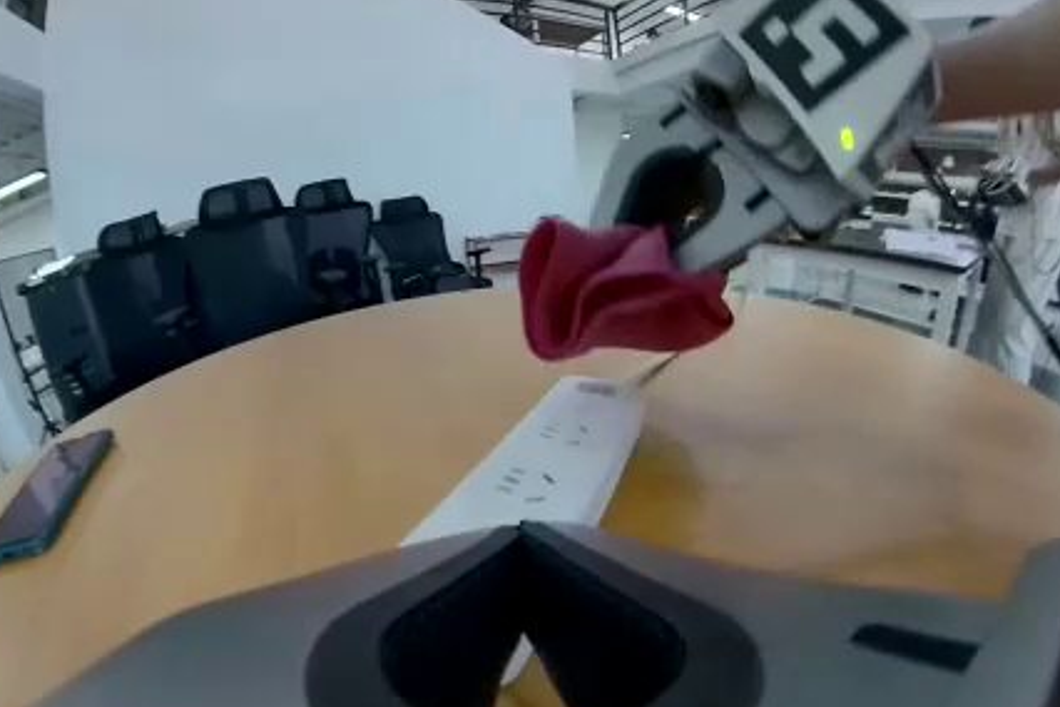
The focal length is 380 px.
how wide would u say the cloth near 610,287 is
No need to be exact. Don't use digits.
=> Sixty-five millimetres
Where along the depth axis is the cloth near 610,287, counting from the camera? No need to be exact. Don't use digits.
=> One hundred seventy-four millimetres
